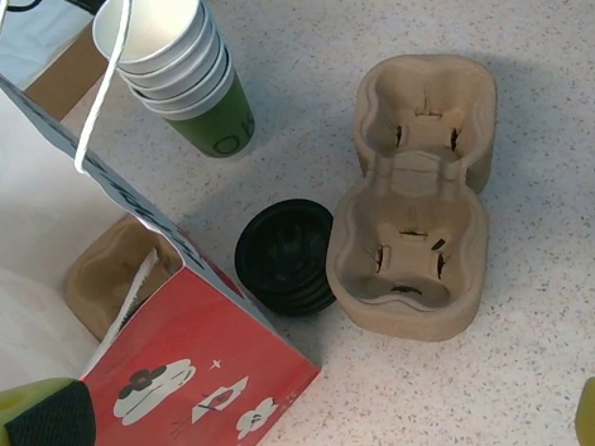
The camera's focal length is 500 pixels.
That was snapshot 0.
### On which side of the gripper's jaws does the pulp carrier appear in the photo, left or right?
Left

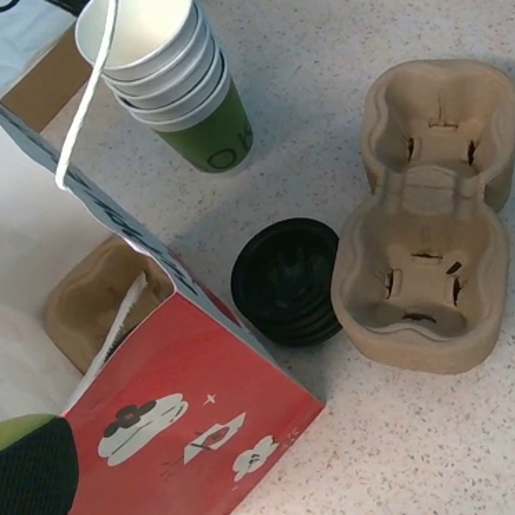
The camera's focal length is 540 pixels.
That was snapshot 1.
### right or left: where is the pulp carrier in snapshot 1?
Left

